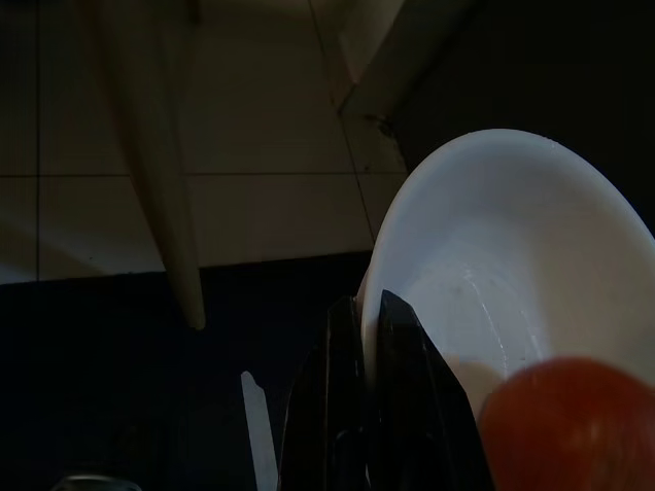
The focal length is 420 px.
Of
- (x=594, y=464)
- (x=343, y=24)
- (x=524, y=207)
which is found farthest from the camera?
(x=343, y=24)

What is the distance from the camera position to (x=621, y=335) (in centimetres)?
14.6

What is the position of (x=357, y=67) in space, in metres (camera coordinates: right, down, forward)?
(0.063, -0.370, 0.855)

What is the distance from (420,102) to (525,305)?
31.24 inches

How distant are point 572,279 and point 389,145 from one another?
840 mm

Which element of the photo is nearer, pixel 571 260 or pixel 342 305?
pixel 342 305

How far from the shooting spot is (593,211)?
14.2cm

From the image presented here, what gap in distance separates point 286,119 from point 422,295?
2.595 feet

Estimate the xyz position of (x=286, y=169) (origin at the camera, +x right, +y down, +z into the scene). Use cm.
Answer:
(-8.2, -15.4, 83.4)

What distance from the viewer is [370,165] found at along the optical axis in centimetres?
91.4

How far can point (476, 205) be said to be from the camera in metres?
0.144

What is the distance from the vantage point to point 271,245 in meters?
0.776

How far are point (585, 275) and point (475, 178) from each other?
59mm

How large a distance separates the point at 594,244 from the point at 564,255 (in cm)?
1.0

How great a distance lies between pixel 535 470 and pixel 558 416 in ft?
0.069

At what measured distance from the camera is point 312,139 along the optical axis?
0.879m

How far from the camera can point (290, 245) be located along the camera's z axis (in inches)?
31.08

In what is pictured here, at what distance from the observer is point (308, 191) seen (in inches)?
32.95

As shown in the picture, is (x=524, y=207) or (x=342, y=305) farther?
(x=524, y=207)

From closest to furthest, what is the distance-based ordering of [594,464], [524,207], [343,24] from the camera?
[594,464], [524,207], [343,24]

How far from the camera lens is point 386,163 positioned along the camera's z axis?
934 millimetres

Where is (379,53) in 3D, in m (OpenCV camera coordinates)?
(0.101, -0.377, 0.804)

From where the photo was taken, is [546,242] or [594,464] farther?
[546,242]
